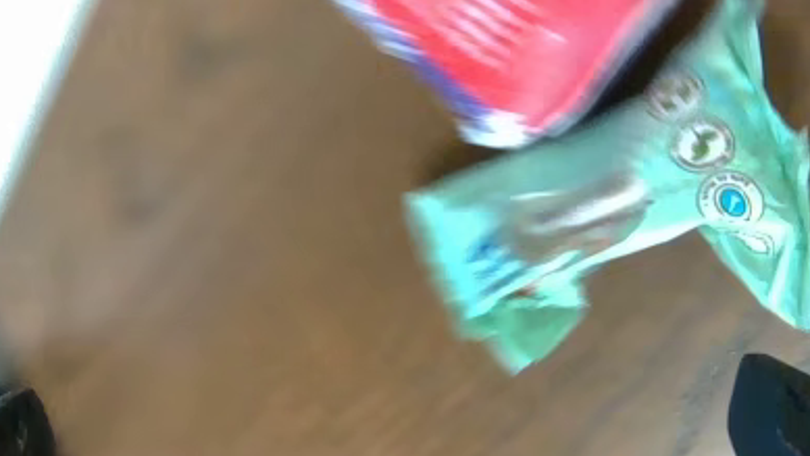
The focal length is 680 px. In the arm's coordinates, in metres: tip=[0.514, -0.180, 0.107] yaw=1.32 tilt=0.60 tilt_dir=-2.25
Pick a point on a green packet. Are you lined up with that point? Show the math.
Green packet: pixel (690, 163)
Going straight down, the gripper lands at: (593, 237)
Error right in the image ≈ 0.026 m
Error up in the image ≈ 0.025 m
Image right, in the arm's axes = (cos(yaw), sin(yaw)) = (cos(1.32), sin(1.32)) = (0.248, 0.969)
Image up, in the arm's axes = (-sin(yaw), cos(yaw)) = (-0.969, 0.248)
Move = error right × image right + error up × image up = 0.026 × (0.248, 0.969) + 0.025 × (-0.969, 0.248) = (-0.018, 0.031) m
New position = tip + move = (0.514, -0.180) + (-0.018, 0.031) = (0.496, -0.149) m
Distance to move = √((-0.018)² + 0.031²) = 0.036 m
Lined up (within 0.02 m)? 0.036 ≥ 0.02, so no
